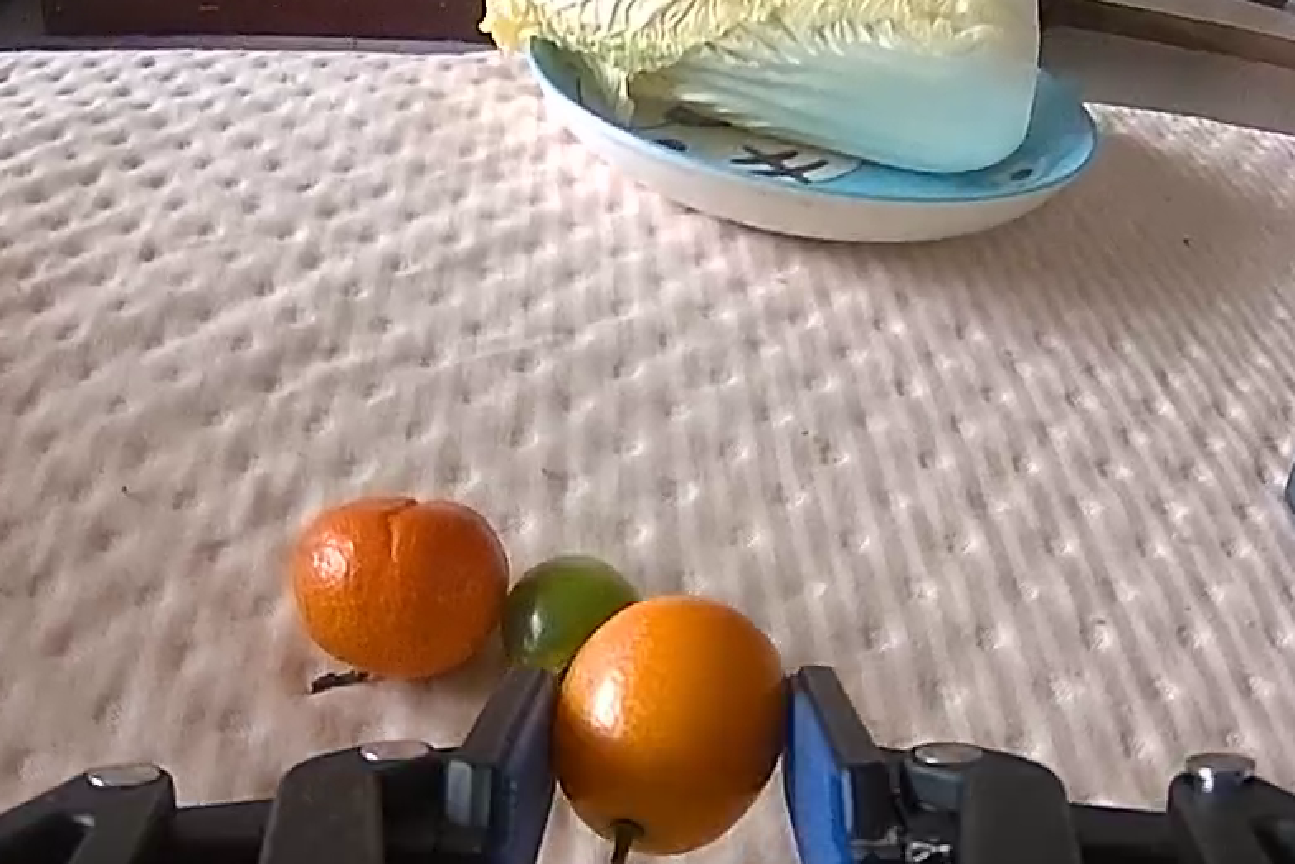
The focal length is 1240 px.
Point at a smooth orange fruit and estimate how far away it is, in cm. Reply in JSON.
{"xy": [669, 745], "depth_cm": 12.9}
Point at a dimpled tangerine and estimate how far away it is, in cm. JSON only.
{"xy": [400, 588], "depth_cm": 21.0}
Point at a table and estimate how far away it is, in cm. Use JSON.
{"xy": [17, 365], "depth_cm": 28.6}
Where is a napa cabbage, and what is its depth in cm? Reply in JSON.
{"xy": [777, 27], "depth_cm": 38.4}
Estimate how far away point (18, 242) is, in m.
0.334
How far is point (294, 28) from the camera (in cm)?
166.7
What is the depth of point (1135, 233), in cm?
41.9
